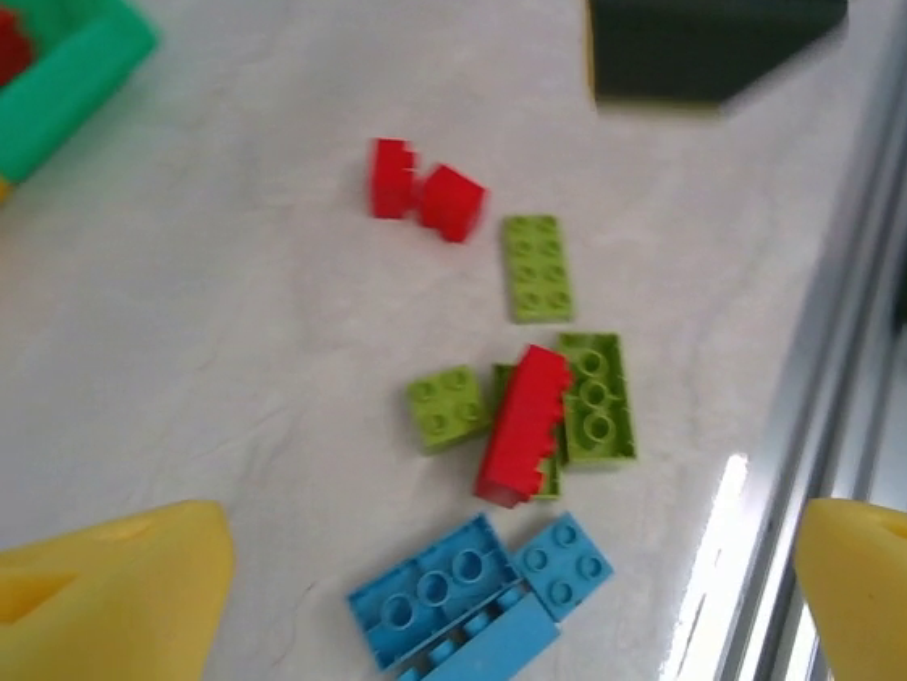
Of the red lego at [534, 401] and the green container at [88, 34], which one is closer to the gripper's fingertips? -> the red lego
From the camera's view, does the blue brick at [561, 566] sit to the right or to the left of the green container at [88, 34]? -> right
Does the blue brick at [561, 566] need to move down or up in the image so that it reaches the red lego at [534, 401]? -> up
If the gripper moves 7 centimetres straight forward, do its fingertips overshoot the position level with the blue brick at [561, 566]? (Y/N) -> N
